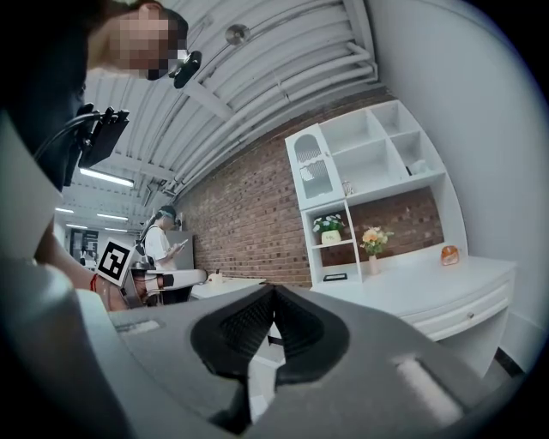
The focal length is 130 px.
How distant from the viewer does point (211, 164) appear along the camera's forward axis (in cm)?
187.6

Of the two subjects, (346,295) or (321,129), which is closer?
(346,295)

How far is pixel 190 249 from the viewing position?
200.6 cm

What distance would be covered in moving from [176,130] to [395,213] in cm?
290.1

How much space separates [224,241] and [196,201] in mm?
1247

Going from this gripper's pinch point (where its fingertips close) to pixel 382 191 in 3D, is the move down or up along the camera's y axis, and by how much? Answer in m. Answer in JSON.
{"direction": "up", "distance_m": 0.241}

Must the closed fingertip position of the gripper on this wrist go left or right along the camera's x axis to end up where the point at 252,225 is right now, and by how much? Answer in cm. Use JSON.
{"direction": "left", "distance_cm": 25.4}

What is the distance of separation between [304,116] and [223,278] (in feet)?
7.336

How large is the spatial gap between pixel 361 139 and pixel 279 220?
107.4cm

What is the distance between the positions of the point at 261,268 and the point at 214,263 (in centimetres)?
88.5

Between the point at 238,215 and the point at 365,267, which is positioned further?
the point at 238,215

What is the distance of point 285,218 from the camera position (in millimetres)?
1272

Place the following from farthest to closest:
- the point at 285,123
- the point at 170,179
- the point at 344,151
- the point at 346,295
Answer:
the point at 170,179 → the point at 285,123 → the point at 344,151 → the point at 346,295

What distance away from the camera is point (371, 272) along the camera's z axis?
2.291 feet

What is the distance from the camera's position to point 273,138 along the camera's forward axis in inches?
58.86

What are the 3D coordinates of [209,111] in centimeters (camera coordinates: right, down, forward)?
(-92.0, -154.5, 138.1)

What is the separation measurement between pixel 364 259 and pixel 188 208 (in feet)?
10.069

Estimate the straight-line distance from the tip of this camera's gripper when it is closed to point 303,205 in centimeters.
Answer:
77.8

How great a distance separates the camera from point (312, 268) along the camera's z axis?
2.538ft

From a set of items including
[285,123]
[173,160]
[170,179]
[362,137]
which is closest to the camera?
[362,137]

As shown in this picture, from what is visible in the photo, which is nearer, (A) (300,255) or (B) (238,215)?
(A) (300,255)

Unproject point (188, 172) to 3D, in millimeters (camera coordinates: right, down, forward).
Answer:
(-1656, -936, 2114)

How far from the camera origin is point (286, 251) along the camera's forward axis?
121.8cm

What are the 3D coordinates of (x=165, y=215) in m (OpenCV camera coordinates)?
(-1.078, -0.062, 1.058)

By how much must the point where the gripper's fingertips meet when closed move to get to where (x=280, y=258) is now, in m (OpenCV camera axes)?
(0.061, 0.306, 1.134)

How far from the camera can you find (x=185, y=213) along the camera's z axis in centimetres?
253.3

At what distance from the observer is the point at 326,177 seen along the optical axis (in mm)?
786
